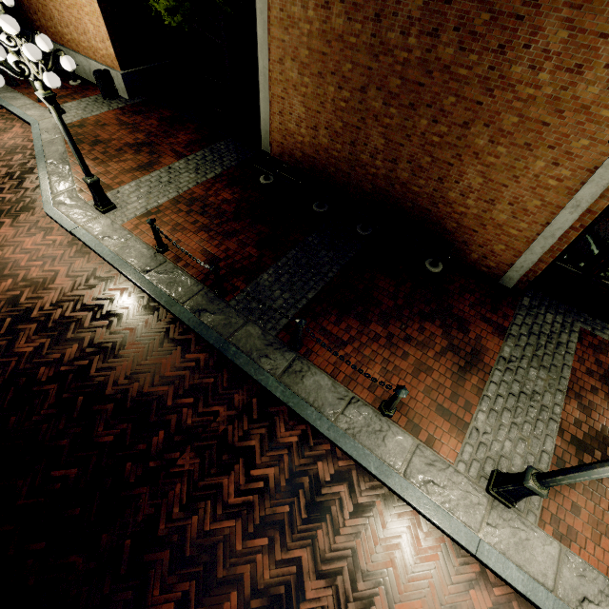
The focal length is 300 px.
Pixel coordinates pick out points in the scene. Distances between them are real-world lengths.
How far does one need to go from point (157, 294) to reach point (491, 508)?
694 centimetres

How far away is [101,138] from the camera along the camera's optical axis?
32.9 ft

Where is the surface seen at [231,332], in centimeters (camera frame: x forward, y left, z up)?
(598, 143, -55)

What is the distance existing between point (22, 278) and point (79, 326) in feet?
6.71

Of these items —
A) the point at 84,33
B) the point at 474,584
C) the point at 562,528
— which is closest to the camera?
the point at 474,584

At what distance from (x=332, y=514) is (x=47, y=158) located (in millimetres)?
11899

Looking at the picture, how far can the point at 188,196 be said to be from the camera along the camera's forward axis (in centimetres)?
850

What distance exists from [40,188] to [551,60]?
1147cm

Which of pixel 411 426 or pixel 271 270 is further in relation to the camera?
pixel 271 270

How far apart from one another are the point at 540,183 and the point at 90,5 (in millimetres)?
14414

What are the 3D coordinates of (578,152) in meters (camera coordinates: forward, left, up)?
(5.16, -4.64, 2.57)

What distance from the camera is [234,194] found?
8711 millimetres

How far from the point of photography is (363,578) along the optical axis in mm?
4051

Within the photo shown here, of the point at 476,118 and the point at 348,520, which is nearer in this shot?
the point at 348,520

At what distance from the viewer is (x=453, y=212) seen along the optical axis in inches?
278

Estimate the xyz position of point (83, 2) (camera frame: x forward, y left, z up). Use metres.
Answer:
(10.18, 7.40, 10.10)

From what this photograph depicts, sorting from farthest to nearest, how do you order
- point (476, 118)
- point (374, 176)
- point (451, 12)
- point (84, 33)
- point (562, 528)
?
point (84, 33) > point (374, 176) > point (476, 118) > point (451, 12) > point (562, 528)

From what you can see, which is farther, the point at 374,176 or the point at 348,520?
the point at 374,176

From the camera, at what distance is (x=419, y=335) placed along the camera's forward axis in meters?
6.28

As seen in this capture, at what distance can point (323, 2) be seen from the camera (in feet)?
19.9

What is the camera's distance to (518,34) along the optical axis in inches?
187

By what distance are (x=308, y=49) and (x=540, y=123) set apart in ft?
16.3

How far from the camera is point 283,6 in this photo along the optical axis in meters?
6.55
